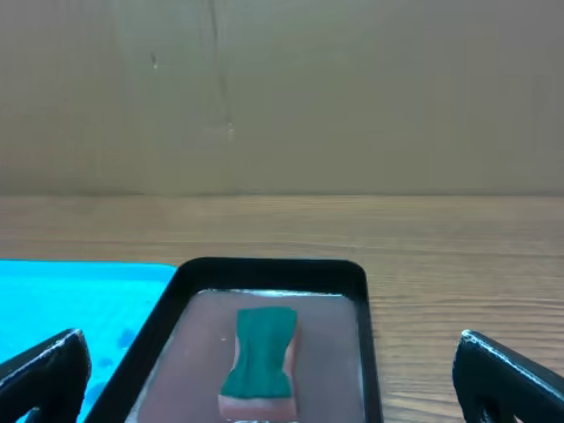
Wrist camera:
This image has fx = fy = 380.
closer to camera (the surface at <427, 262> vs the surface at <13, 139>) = surface at <427, 262>
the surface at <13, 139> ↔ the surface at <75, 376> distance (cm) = 76.0
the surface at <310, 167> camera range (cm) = 61.5
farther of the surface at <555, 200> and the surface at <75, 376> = surface at <555, 200>
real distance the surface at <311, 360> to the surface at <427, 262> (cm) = 19.9
